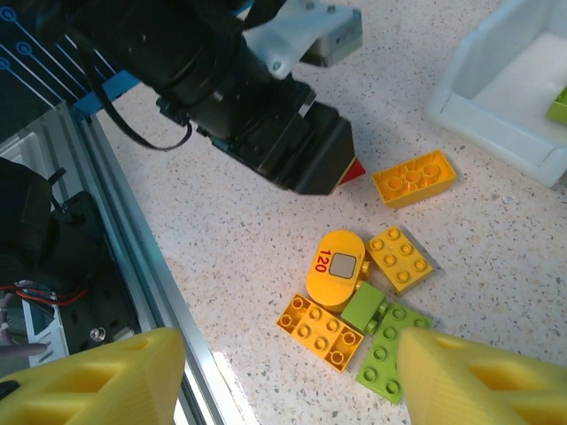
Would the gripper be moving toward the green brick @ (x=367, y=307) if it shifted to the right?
Yes
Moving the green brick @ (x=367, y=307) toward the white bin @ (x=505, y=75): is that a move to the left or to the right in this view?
Right
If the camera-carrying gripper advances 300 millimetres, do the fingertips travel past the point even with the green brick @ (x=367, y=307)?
Yes
